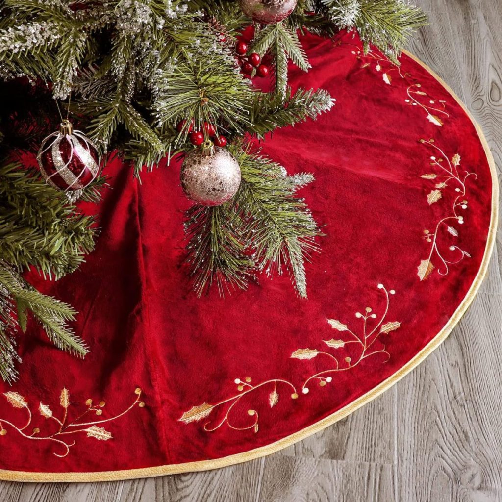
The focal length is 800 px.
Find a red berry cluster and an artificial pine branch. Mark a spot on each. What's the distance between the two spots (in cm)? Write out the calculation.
Red berry cluster: at (200, 134), depth: about 98.5 cm
Artificial pine branch: at (253, 229), depth: about 109.6 cm
Difference in the image plane: about 13.0 cm
Depth difference = 109.6 - 98.5 = 11.1 cm
Distance = sqrt(difference in the image plane^2 + depth difference^2) = sqrt(13.0^2 + 11.1^2) = 17.1 cm
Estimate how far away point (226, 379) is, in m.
1.18
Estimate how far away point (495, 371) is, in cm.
117.7
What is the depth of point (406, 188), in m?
1.41
